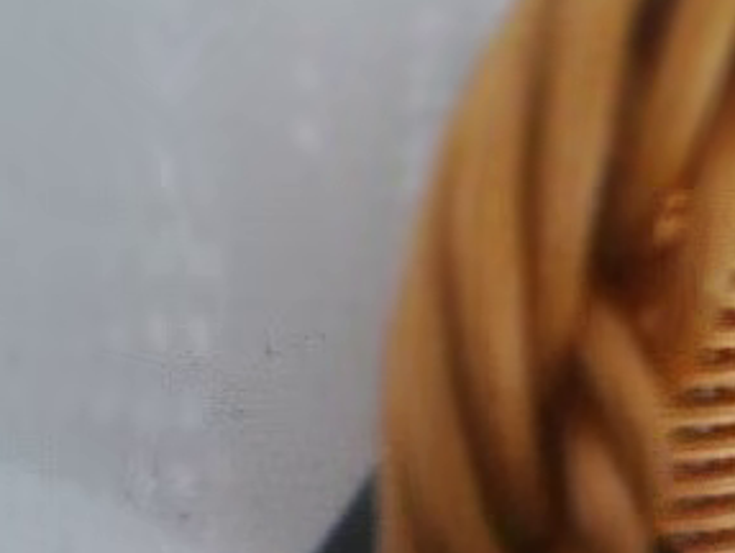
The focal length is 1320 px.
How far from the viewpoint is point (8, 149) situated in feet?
0.500

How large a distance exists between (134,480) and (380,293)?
0.038m

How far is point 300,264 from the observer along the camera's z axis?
165 millimetres

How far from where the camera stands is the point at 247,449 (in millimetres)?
172

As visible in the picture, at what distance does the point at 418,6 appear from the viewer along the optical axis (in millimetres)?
158

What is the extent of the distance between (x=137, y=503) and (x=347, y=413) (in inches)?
1.12

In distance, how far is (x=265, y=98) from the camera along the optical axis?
15.7cm

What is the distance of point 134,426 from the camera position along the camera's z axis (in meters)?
0.167

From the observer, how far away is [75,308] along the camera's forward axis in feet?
0.526

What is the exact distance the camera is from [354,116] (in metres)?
0.160

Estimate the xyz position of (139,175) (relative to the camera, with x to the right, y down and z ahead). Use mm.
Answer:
(-26, -12, 157)

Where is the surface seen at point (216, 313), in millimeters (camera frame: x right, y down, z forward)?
(-18, 5, 165)

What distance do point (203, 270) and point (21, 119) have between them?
0.027 meters

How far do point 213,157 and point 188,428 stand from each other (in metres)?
0.035

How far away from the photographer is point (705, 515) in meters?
0.168

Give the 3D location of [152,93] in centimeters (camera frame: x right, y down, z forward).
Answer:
(-2.4, -2.1, 15.4)
